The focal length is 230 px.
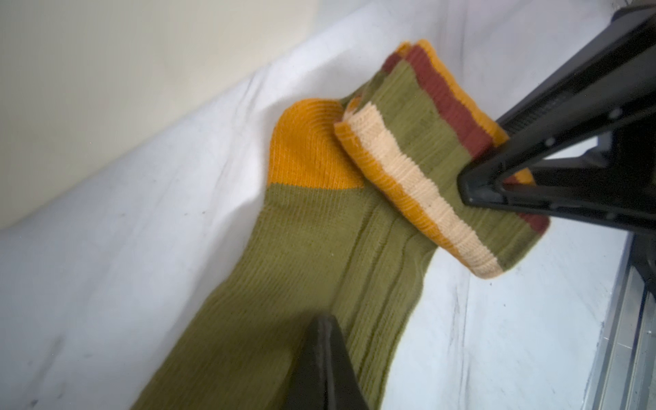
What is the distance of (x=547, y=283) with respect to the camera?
0.537 ft

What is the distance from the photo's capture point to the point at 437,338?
12.3cm

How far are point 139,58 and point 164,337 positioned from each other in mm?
84

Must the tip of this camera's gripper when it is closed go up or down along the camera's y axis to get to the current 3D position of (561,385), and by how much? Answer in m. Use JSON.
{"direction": "down", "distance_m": 0.063}

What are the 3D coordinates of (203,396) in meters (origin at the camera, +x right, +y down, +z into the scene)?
(-0.041, 0.062, 0.078)

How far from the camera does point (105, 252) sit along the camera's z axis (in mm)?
80

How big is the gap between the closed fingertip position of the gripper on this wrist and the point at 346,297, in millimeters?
17

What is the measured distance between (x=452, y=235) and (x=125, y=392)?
0.131 metres

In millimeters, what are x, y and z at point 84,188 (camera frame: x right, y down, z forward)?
(-86, -4, 81)

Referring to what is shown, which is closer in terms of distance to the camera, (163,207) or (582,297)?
(163,207)

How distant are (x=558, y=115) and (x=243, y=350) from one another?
135 mm

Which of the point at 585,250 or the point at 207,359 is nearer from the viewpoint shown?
the point at 207,359

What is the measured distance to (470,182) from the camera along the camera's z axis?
0.094m

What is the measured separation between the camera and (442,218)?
0.323 feet

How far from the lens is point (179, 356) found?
8.0cm

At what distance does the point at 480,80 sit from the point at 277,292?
20.5cm

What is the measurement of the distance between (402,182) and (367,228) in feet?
0.099

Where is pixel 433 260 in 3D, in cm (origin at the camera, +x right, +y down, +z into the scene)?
(6.2, 3.3, 13.1)

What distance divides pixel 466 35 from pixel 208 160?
0.211 m

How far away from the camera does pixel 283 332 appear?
9.0 cm

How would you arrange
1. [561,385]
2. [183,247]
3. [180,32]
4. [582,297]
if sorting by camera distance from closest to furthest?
[180,32] → [183,247] → [561,385] → [582,297]

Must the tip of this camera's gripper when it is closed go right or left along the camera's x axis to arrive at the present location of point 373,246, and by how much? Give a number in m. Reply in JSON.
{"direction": "right", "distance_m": 0.024}

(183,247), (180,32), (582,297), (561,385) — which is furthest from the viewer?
(582,297)

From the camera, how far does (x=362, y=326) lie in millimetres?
103

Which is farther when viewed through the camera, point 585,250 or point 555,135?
point 585,250

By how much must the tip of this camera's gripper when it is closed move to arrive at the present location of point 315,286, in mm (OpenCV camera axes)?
(-3, -16, 4)

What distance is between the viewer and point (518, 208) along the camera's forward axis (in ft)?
0.300
